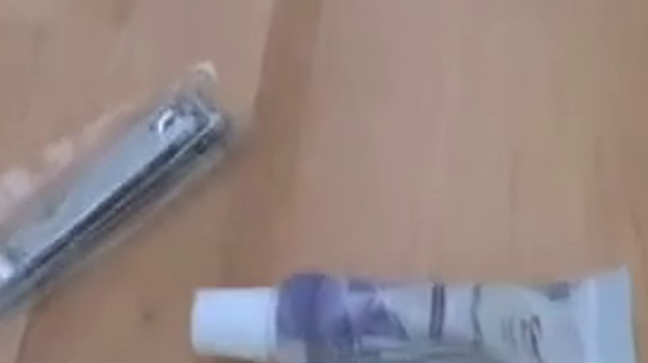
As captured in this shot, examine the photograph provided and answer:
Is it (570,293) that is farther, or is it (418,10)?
(418,10)

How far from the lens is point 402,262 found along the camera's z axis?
0.193 meters

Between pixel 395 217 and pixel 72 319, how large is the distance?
86 millimetres

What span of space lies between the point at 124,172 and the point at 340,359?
0.081 meters

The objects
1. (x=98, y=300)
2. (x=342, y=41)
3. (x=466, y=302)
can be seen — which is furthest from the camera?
(x=342, y=41)

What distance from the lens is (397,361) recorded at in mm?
165

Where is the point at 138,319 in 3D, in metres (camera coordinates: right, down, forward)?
(-0.046, 0.034, 0.192)

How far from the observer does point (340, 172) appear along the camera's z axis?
21.0 centimetres

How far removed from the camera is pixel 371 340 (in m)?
0.163

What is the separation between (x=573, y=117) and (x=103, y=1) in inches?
5.87

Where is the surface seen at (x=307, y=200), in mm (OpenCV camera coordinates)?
(-4, 5, 206)

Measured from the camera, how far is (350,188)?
20.7cm

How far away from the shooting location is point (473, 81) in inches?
8.71

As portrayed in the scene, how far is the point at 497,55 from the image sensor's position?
0.226 meters

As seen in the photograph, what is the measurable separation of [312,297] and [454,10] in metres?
0.111

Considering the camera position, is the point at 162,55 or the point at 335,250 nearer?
the point at 335,250

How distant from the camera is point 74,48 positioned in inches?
9.62
